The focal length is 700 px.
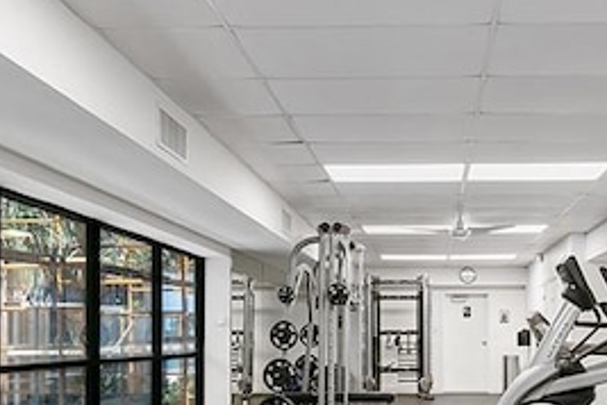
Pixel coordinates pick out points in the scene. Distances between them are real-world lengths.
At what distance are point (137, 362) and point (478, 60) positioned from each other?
4.54 m

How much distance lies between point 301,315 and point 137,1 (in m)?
8.24

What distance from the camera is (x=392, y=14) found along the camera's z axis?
10.3 feet

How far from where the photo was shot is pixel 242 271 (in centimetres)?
841

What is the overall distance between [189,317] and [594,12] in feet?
19.2

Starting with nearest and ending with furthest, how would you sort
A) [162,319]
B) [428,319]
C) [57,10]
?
[57,10], [162,319], [428,319]

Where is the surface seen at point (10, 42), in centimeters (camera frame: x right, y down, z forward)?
(-102, -55, 288)

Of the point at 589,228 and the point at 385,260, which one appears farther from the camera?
the point at 385,260

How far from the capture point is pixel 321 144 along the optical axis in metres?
5.23

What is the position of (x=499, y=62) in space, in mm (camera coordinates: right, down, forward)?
(993, -694, 3562)

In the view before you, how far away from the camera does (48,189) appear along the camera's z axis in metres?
4.78

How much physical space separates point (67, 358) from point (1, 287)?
37.9 inches

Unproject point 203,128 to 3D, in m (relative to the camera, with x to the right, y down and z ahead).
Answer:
(-0.61, -0.45, 4.89)

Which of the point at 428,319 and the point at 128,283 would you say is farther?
the point at 428,319

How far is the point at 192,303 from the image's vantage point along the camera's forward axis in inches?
314

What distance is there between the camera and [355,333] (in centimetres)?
1053

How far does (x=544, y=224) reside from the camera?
824 cm

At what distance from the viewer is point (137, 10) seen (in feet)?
10.8

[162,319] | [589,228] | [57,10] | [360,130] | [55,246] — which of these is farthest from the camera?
[589,228]

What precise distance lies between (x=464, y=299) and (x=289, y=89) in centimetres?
976

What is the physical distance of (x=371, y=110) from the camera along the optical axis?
14.4 ft

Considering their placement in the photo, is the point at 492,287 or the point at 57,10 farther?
the point at 492,287

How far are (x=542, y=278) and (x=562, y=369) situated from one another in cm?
643
